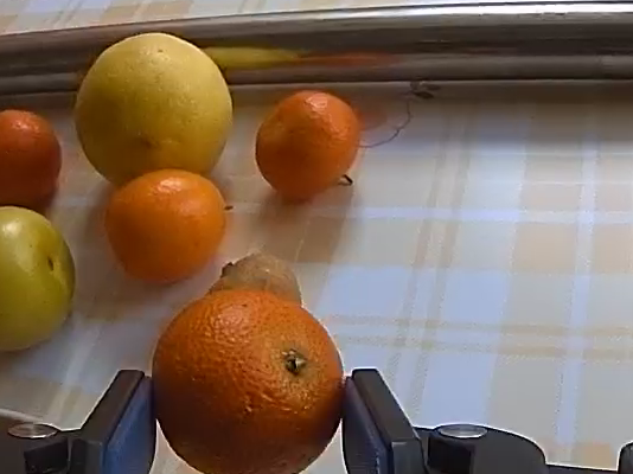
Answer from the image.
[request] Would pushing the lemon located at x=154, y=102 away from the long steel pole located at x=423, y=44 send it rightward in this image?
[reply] No.
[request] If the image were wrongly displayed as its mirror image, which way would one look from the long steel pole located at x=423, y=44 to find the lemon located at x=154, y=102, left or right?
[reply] Right.
